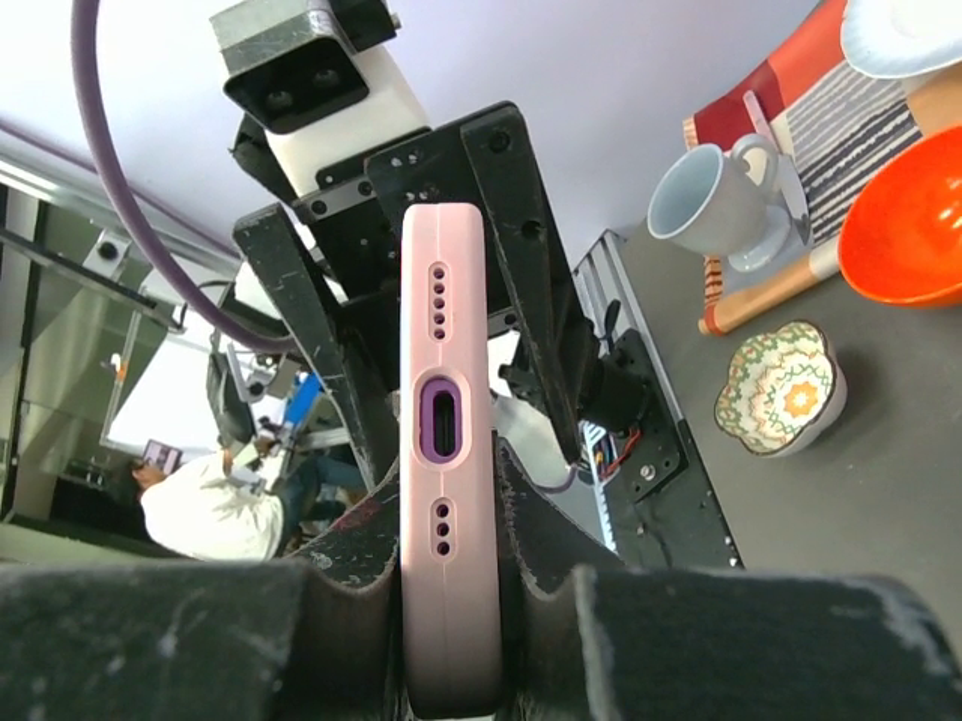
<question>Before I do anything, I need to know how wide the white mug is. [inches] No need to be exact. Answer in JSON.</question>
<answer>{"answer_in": 4}</answer>
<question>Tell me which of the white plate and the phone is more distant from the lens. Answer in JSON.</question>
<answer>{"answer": "white plate"}</answer>
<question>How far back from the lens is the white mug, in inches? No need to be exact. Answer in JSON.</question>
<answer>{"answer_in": 18}</answer>
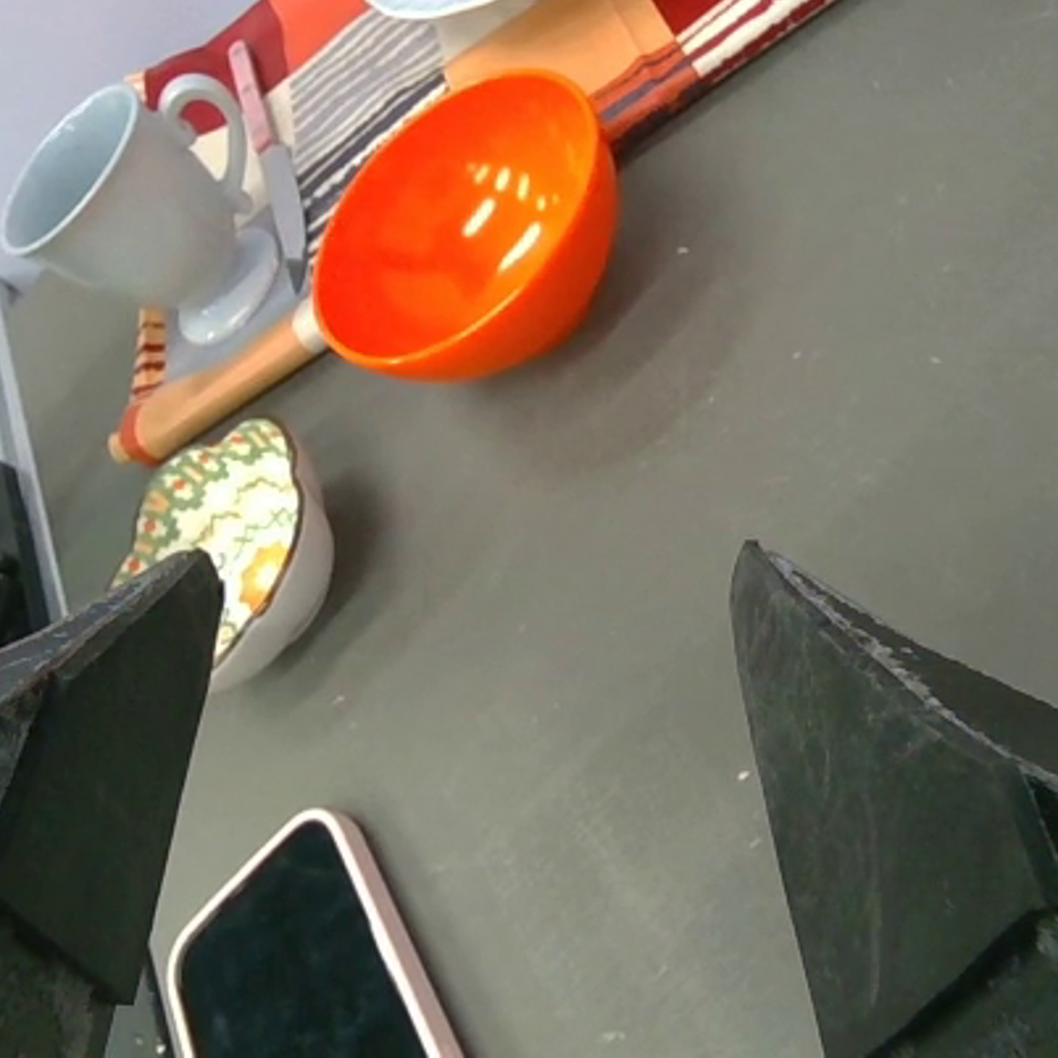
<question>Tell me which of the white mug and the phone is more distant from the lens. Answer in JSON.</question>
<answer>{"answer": "white mug"}</answer>
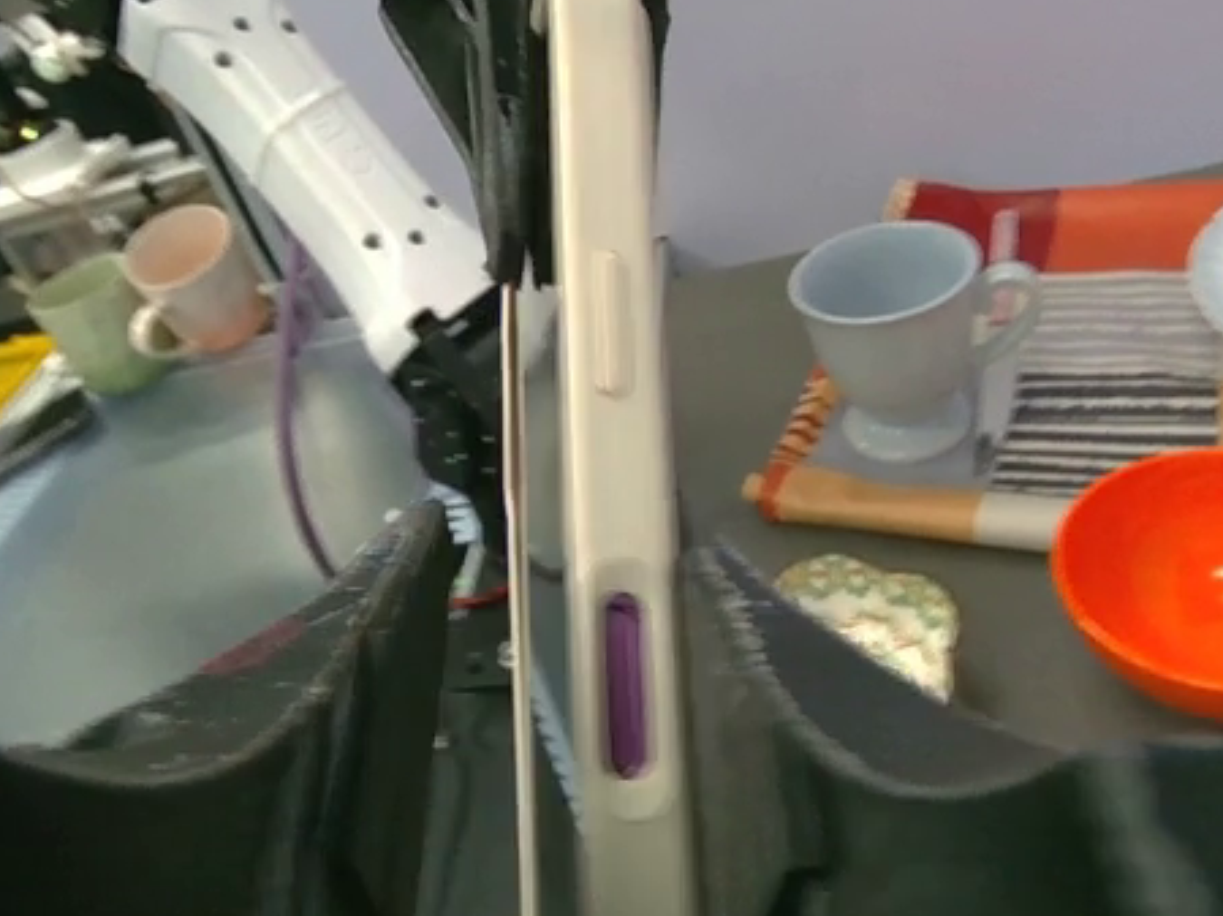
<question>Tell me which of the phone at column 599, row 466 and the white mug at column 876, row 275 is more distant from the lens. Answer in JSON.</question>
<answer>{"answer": "white mug"}</answer>
